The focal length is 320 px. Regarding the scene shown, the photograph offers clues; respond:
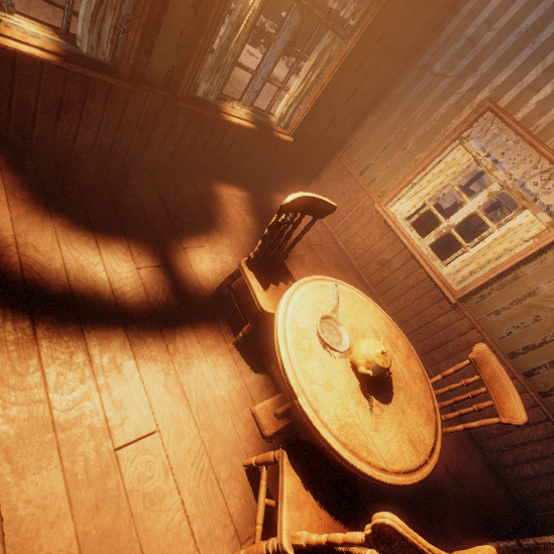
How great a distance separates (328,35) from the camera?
3.11 m

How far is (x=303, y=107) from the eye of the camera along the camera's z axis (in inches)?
146

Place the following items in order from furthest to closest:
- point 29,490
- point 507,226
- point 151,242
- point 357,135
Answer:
point 357,135 → point 507,226 → point 151,242 → point 29,490

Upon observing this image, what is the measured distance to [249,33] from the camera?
2.79m

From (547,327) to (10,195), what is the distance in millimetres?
4957

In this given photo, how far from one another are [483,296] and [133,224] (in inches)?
149

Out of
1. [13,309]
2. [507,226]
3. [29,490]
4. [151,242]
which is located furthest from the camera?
[507,226]

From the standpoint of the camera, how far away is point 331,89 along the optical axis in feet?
12.4

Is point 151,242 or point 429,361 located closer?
point 151,242

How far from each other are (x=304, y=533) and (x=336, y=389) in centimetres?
68

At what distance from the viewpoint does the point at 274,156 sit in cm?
423

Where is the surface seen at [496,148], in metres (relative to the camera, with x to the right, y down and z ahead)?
(2.36, -1.38, 3.44)

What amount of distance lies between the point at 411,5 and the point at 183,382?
14.1ft

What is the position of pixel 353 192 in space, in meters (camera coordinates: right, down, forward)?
(1.11, -1.24, 4.67)

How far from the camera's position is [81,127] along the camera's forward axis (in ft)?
8.91

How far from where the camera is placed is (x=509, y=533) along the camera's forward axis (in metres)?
3.26

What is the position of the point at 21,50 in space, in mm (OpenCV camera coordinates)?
(-1666, -1476, 2031)

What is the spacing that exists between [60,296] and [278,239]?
1.55m

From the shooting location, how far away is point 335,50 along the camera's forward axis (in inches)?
129

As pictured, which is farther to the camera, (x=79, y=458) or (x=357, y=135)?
(x=357, y=135)

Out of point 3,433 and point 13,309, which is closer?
point 3,433

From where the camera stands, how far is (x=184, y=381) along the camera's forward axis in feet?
7.39

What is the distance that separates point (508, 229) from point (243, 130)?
3075 mm
